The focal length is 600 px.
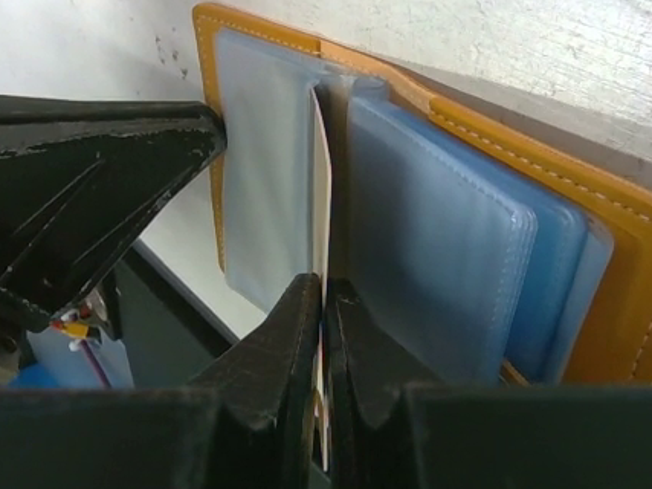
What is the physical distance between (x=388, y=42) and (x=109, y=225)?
0.366 feet

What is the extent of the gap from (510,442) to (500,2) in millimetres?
98

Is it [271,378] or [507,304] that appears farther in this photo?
[507,304]

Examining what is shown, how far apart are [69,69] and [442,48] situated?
0.792 feet

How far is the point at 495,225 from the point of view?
0.106m

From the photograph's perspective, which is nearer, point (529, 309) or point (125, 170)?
point (529, 309)

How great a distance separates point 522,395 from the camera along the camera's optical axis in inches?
1.33

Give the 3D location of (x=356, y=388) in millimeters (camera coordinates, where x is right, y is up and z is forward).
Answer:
(4, -19, 80)

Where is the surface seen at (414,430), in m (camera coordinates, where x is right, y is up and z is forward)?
(0.005, -0.011, 0.036)

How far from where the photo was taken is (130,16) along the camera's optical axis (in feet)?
0.746

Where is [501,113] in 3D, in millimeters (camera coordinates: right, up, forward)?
(35, 26, 119)

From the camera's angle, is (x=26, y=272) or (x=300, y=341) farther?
(x=26, y=272)

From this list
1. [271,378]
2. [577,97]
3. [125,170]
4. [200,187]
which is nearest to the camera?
[271,378]

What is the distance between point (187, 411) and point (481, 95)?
10.3 centimetres

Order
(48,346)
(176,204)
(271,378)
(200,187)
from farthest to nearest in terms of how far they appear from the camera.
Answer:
(48,346) > (176,204) > (200,187) > (271,378)

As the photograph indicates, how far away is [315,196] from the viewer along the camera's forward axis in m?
0.163

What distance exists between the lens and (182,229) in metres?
0.270

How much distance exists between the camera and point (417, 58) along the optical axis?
130mm

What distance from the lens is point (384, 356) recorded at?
0.093 m

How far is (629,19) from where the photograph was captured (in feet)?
0.307

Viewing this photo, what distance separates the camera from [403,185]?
0.422ft

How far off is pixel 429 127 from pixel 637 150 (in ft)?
0.135

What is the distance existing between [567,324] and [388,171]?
0.161 feet
